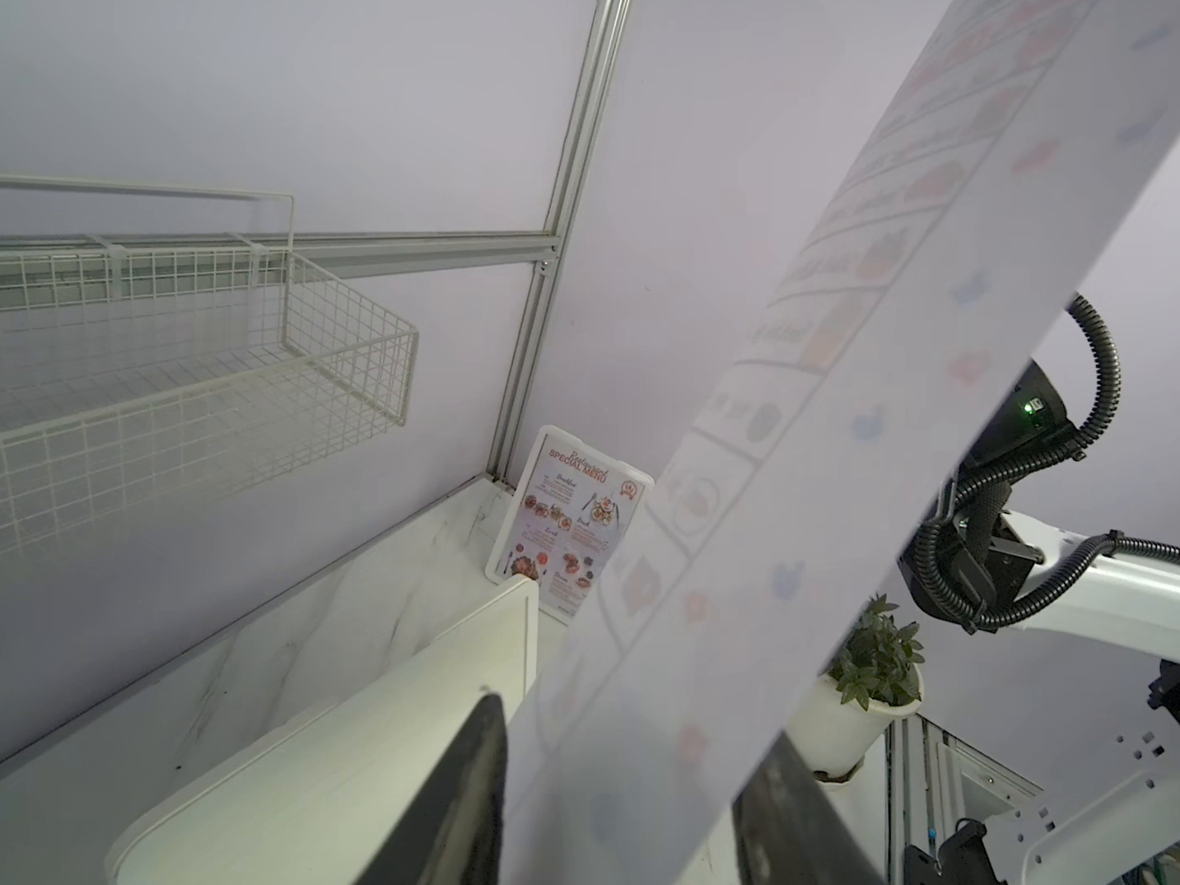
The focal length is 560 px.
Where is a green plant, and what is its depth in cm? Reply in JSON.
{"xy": [874, 663], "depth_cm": 60.8}
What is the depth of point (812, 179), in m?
0.697
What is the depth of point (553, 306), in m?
0.899
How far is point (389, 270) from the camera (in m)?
0.578
